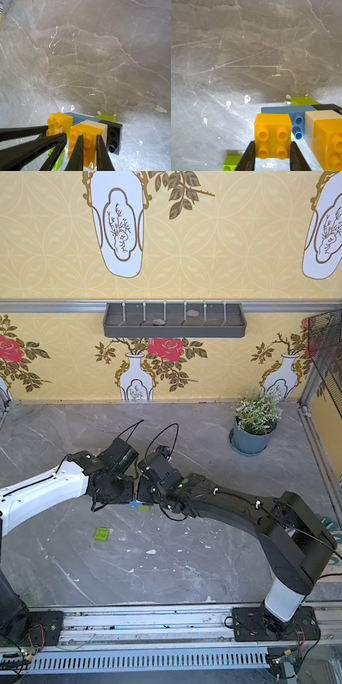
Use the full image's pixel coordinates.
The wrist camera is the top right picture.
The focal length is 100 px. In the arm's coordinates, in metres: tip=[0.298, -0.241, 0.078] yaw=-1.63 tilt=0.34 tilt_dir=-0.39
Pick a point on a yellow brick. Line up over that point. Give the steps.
Yellow brick: at (272, 124)
Going straight down, the gripper lands at: (270, 147)
Error right in the picture ≈ 0.001 m
Error up in the picture ≈ 0.025 m
Picture right, in the arm's axes = (cos(yaw), sin(yaw)) = (cos(-1.63), sin(-1.63)) = (-0.059, -0.998)
Picture up, in the arm's axes = (-sin(yaw), cos(yaw)) = (0.998, -0.059)
Move = error right × picture right + error up × picture up = 0.001 × (-0.059, -0.998) + 0.025 × (0.998, -0.059) = (0.025, -0.002) m
New position = tip + move = (0.298, -0.241) + (0.025, -0.002) = (0.323, -0.243) m
Length of the move = √(0.025² + (-0.002)²) = 0.025 m
Already lined up (within 0.02 m)? 0.025 ≥ 0.02, so no
